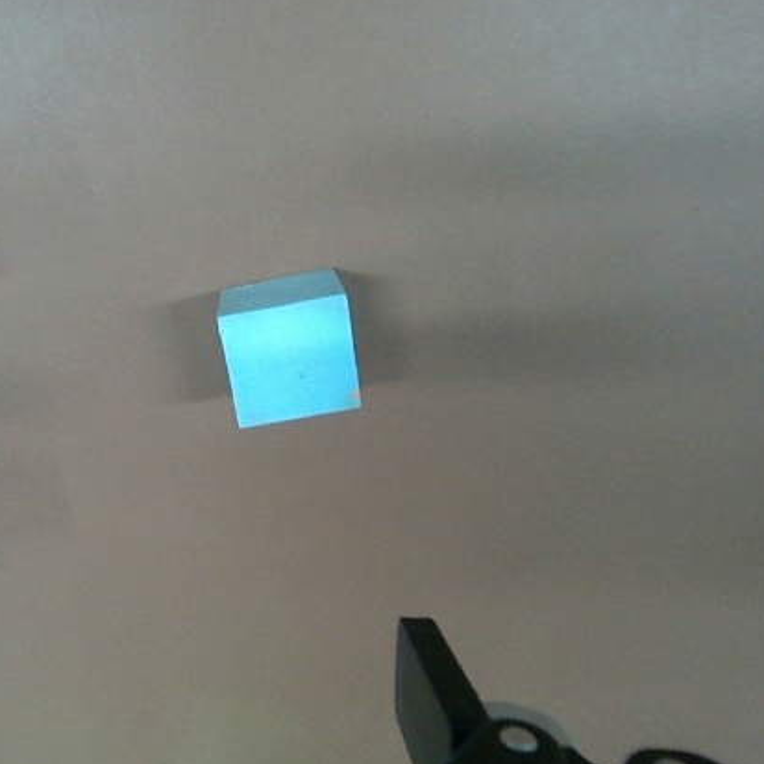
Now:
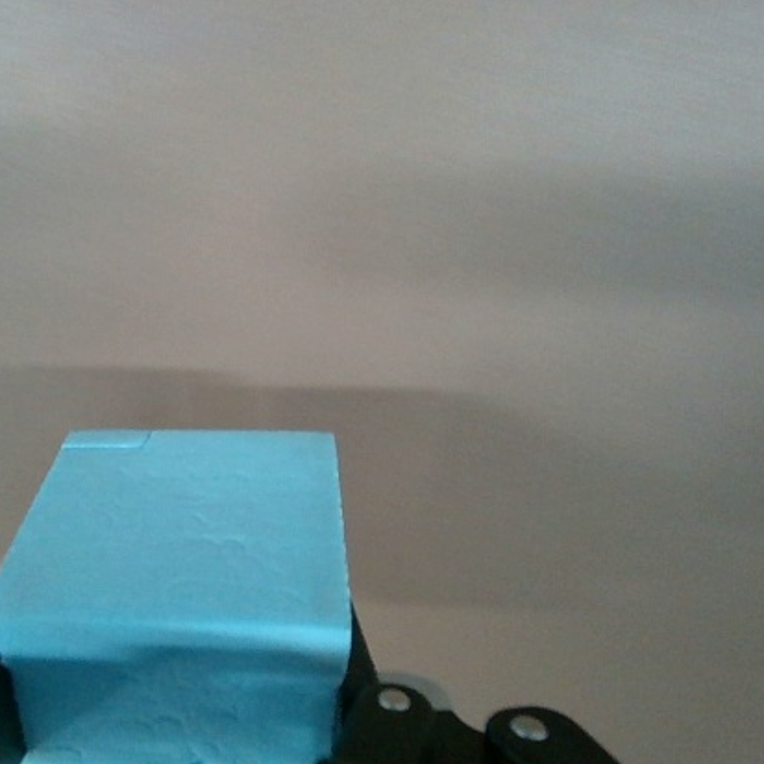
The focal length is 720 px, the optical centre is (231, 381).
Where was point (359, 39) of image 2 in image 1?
[663, 65]
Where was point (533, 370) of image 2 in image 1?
[757, 235]
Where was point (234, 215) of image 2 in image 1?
[589, 170]
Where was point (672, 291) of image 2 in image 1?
out of view
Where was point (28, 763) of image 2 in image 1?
moved
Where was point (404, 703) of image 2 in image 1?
on the gripper
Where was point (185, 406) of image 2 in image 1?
[555, 286]
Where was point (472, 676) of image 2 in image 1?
[722, 430]
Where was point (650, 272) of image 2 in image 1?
out of view
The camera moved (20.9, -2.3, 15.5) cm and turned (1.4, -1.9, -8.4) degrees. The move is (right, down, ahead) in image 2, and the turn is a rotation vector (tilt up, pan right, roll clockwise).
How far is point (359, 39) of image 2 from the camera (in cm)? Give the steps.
In image 1: (663, 65)
Lens distortion: small
Corrected for the turn = (663, 65) rotated by (-1.4, 1.9, 8.4) degrees = (733, 148)
Disparity in x = 733 - 359 = 374 px
Pixels from centre = 733 - 231 = 502 px
Depth = (focal length * move right - pixels from centre * move ahead) / disparity = (720 * 20.9 - 502 * 15.5) / 374 = (15048 - 7781) / 374 = 7267 / 374 = 19.4 cm
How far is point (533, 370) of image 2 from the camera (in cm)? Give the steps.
In image 1: (757, 235)
Lens distortion: small
Corrected for the turn = (757, 235) rotated by (-1.4, 1.9, 8.4) degrees = (808, 331)
Disparity in x = 808 - 533 = 275 px
Pixels from centre = 808 - 231 = 577 px
Depth = (focal length * move right - pixels from centre * move ahead) / disparity = (720 * 20.9 - 577 * 15.5) / 275 = (15048 - 8943.5) / 275 = 6104.5 / 275 = 22.2 cm
